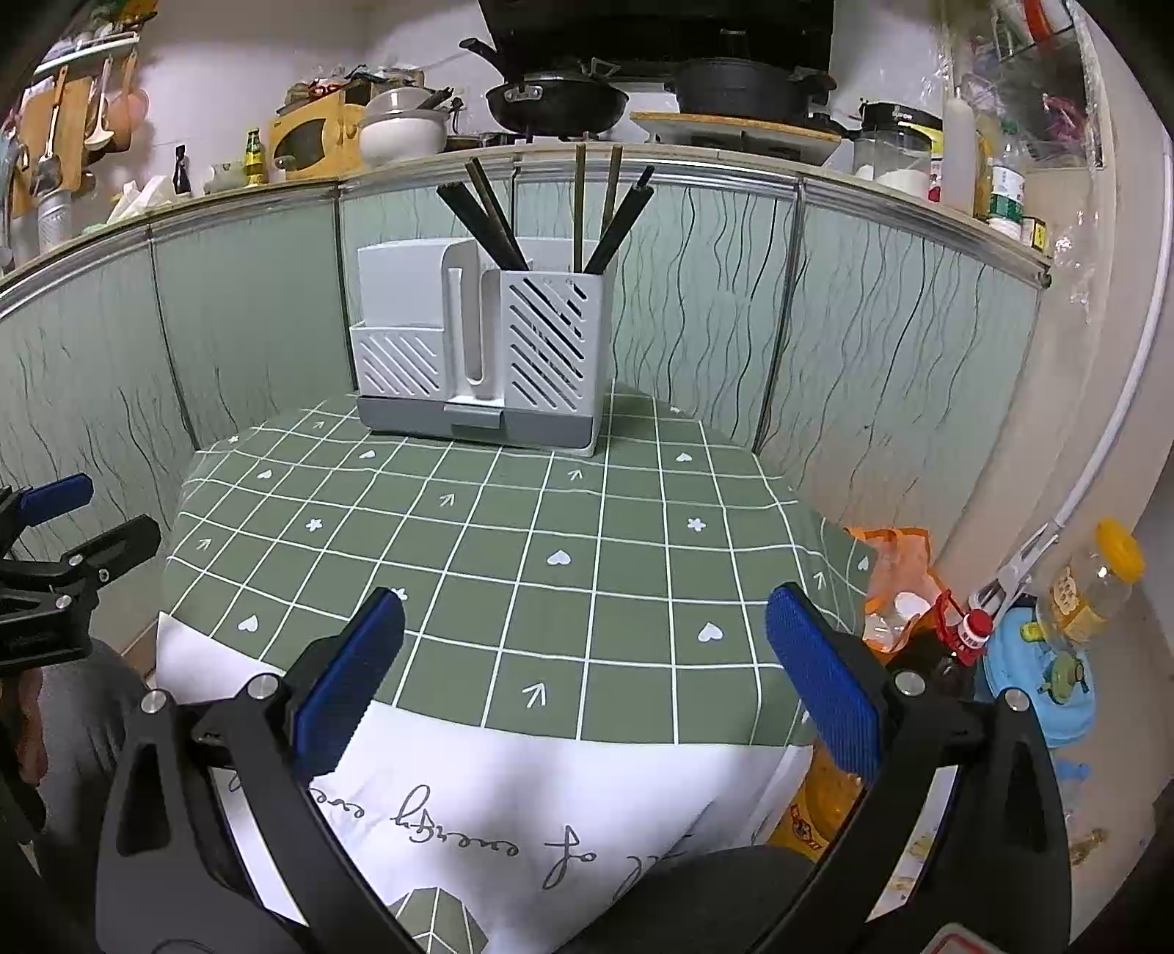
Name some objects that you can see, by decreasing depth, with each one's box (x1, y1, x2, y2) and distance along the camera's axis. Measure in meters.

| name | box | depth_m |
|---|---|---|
| black cooking pot | [460, 39, 628, 138] | 0.704 |
| white bowl | [358, 110, 448, 167] | 0.649 |
| orange plastic bag | [848, 527, 945, 613] | 0.570 |
| white utensil holder | [351, 238, 613, 454] | 0.371 |
| black chopstick | [466, 157, 526, 270] | 0.284 |
| black chopstick | [437, 182, 525, 271] | 0.274 |
| black chopstick | [584, 186, 655, 275] | 0.255 |

